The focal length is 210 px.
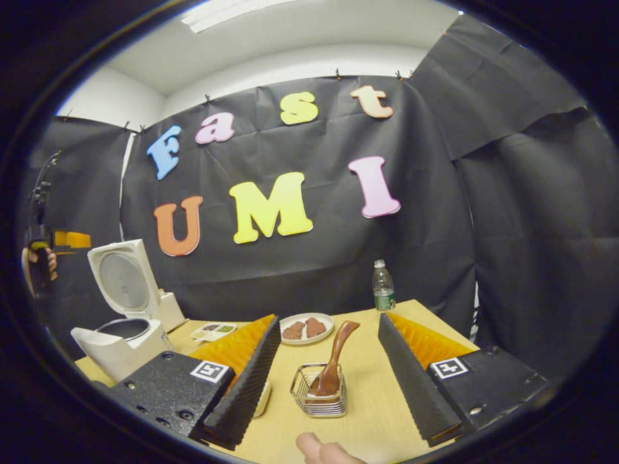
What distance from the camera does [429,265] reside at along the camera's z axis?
758mm

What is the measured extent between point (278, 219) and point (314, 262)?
0.846ft

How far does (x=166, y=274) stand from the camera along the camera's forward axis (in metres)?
0.790

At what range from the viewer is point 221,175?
3.010 ft

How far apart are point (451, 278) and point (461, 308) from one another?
19.6 cm

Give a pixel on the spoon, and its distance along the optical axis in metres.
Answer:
(333, 367), 0.243 metres

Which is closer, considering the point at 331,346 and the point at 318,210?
the point at 331,346

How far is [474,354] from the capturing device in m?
0.055

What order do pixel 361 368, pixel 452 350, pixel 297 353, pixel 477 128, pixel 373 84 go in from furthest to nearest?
pixel 373 84 > pixel 477 128 > pixel 297 353 > pixel 361 368 > pixel 452 350

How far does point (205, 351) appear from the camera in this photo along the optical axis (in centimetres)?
8.6

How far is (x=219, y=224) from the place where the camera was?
88.4 cm

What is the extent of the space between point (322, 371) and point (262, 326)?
0.206m

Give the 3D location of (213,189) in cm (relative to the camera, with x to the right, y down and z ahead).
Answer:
(-46.8, -23.5, 90.4)

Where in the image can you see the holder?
(318, 403)

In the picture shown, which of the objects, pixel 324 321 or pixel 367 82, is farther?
pixel 367 82

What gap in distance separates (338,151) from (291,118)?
0.341m

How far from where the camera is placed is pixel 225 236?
0.879 m

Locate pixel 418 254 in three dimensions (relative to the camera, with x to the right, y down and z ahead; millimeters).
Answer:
(457, 105, 771)

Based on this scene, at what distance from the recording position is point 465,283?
0.713 m
